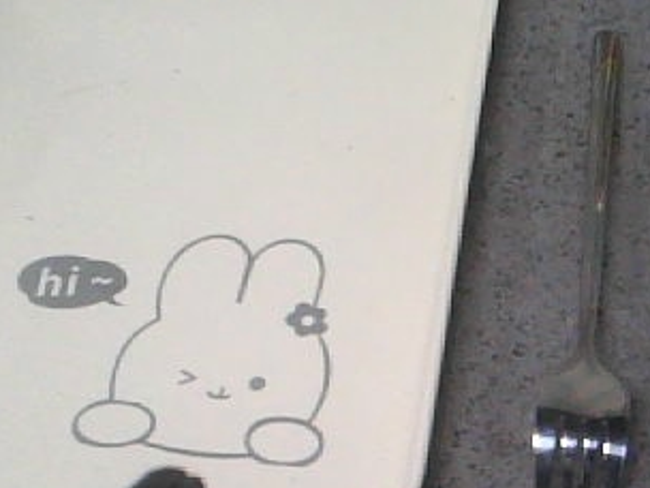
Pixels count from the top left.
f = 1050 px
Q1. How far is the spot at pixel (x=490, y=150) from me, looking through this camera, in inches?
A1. roughly 13.1 inches

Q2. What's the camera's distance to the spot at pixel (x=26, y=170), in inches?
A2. roughly 13.6 inches

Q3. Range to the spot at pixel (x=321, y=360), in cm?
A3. roughly 29.4 centimetres

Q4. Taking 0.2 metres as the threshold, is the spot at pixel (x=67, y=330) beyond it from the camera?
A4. yes

